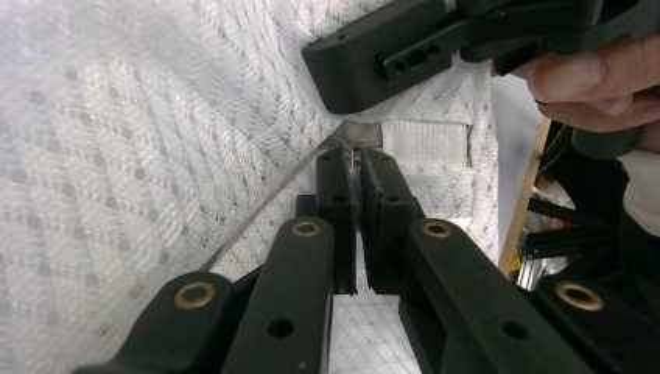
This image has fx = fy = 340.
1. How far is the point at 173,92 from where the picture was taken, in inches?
around 4.1 in
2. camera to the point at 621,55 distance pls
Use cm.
around 10.6 cm
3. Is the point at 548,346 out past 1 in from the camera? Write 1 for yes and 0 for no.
1
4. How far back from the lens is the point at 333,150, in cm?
around 12.9 cm
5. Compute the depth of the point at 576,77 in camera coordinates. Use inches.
around 4.4 in
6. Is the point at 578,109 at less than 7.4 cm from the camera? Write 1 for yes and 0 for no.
0
